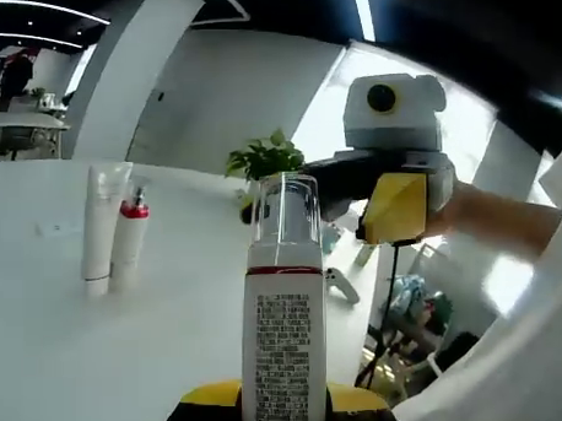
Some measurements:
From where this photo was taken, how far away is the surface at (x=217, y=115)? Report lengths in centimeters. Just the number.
275.2
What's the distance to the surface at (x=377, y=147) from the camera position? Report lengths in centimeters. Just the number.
18.9
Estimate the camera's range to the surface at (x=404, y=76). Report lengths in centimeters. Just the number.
16.3
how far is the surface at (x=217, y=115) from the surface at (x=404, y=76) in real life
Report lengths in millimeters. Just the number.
2881
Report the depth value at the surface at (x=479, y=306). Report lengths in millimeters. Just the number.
1742
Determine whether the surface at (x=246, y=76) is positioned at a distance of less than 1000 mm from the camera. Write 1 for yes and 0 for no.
0
